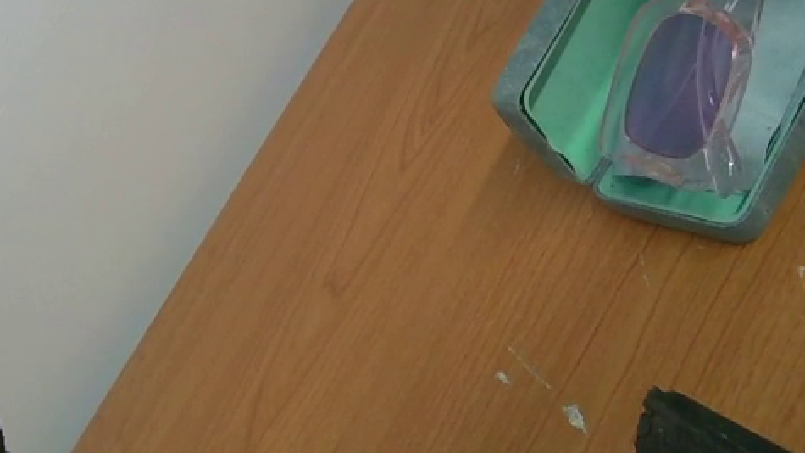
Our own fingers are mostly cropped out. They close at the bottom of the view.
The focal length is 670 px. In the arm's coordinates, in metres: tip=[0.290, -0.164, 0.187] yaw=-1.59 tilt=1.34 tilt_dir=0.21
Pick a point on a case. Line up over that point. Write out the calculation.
Case: at (553, 85)
Where the gripper would land: below the image
Gap right in the image: about 0.027 m
Gap up in the image: about 0.175 m
Image right, in the arm's axes = (cos(yaw), sin(yaw)) = (cos(-1.59), sin(-1.59)) = (-0.019, -1.000)
Image up, in the arm's axes = (-sin(yaw), cos(yaw)) = (1.000, -0.019)
Move = gap right * image right + gap up * image up = 0.027 * (-0.019, -1.000) + 0.175 * (1.000, -0.019) = (0.174, -0.030) m
Target = tip + move = (0.290, -0.164) + (0.174, -0.030) = (0.464, -0.194) m
Distance to move = sqrt(0.174^2 + (-0.030)^2) = 0.177 m
Already lined up (within 0.02 m)? 0.177 >= 0.02, so no
